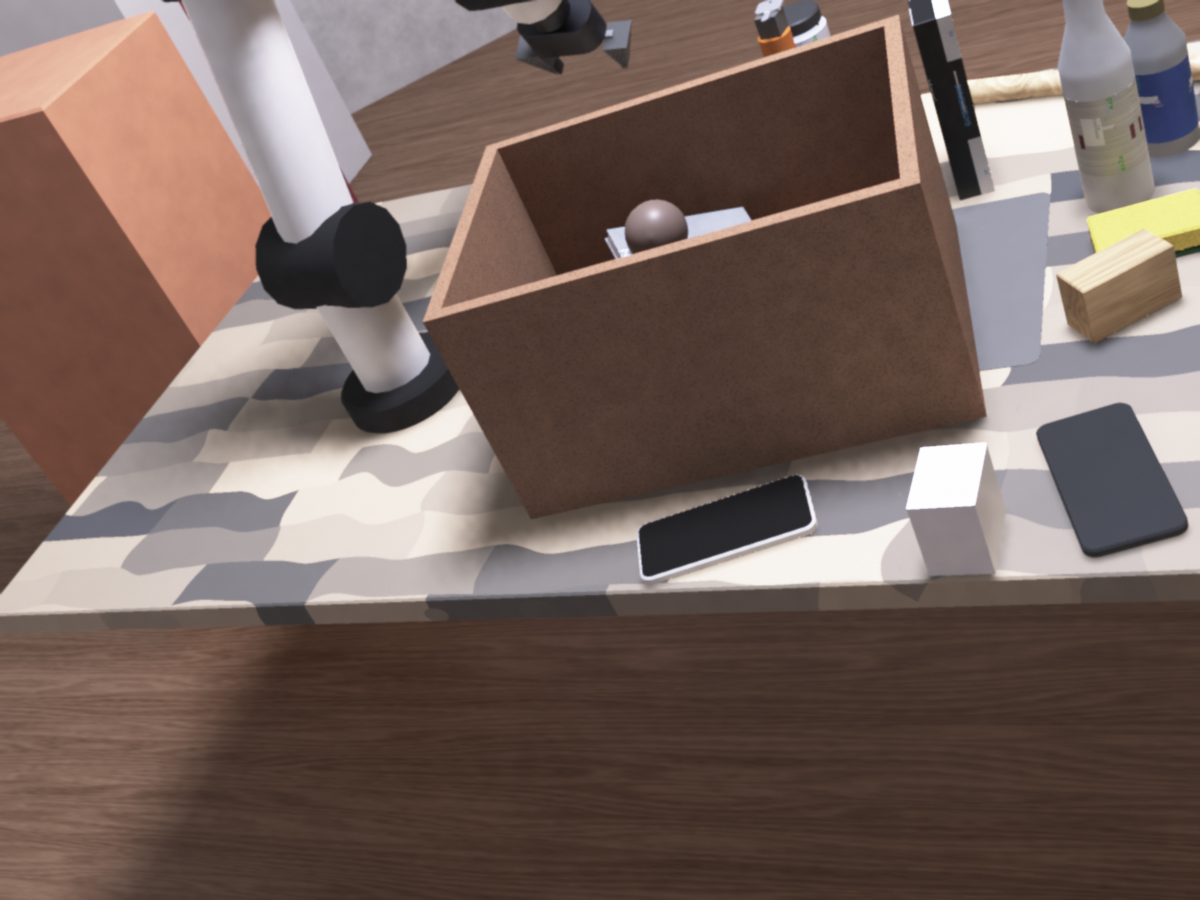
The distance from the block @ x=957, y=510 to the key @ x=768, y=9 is sixty-eight centimetres.
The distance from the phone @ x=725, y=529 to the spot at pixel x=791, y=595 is nine centimetres.
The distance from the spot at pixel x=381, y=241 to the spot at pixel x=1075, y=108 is sixty-five centimetres.
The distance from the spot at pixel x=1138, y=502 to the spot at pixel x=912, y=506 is sixteen centimetres.
